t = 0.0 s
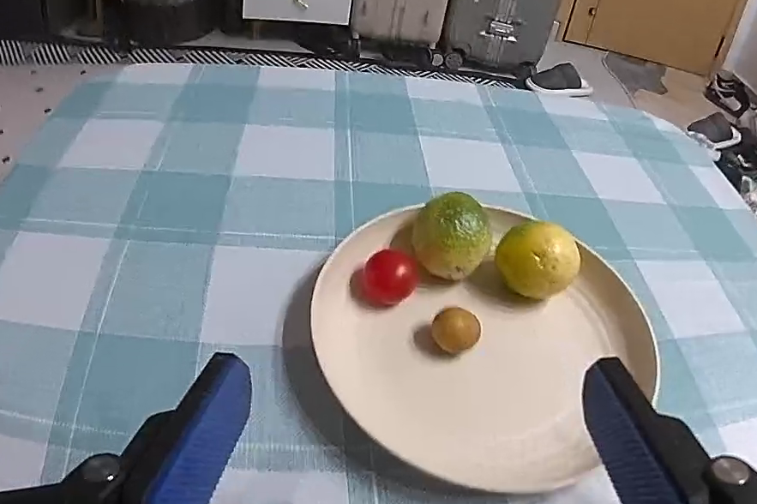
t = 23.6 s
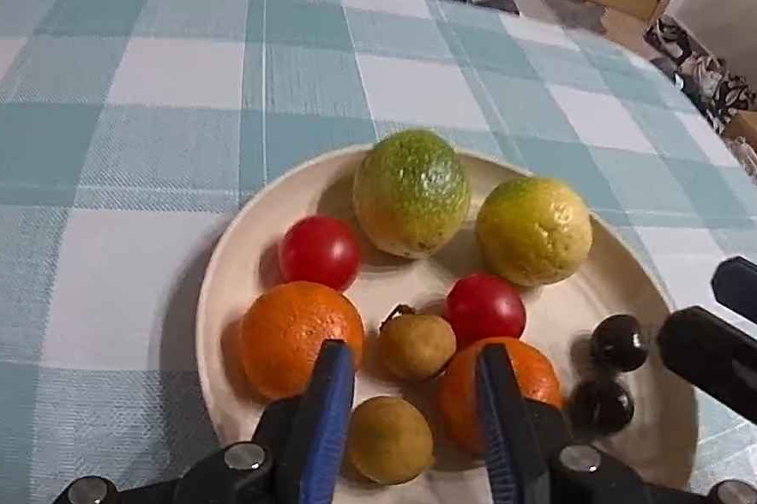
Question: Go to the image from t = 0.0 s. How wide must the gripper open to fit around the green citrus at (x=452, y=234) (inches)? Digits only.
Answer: 2.0

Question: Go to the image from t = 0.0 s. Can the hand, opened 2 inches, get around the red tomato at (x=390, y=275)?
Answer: yep

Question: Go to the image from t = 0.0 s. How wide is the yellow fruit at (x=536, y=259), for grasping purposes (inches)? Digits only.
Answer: 2.0

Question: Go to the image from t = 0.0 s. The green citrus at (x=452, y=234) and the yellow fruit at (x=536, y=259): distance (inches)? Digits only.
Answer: 2.0

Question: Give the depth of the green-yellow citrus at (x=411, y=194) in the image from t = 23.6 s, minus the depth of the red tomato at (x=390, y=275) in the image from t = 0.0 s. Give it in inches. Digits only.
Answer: -3.8

